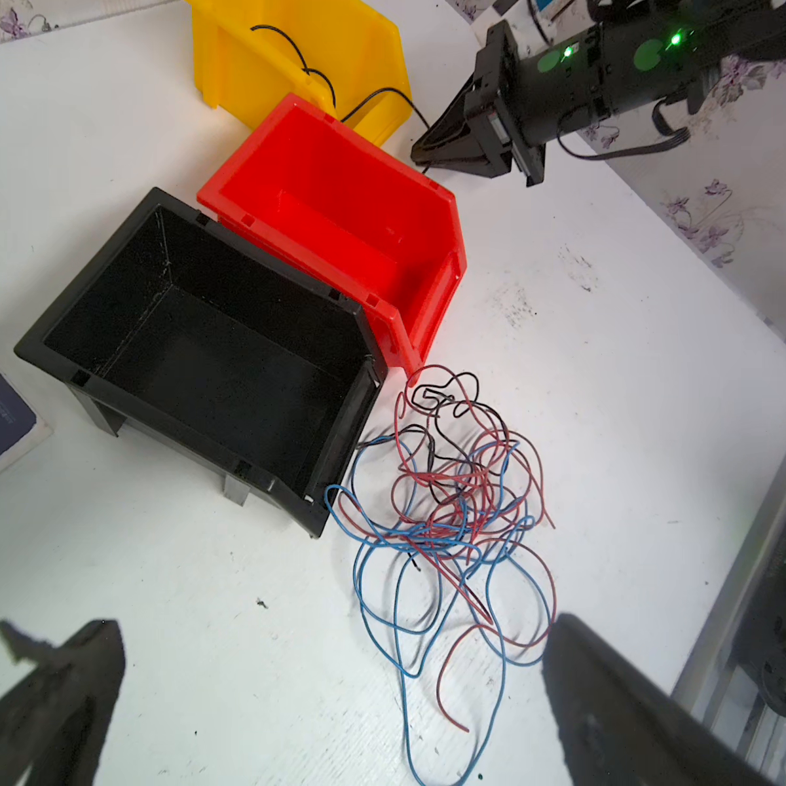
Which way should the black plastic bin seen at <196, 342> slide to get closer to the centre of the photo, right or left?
right
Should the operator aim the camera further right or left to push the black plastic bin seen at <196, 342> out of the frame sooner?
right
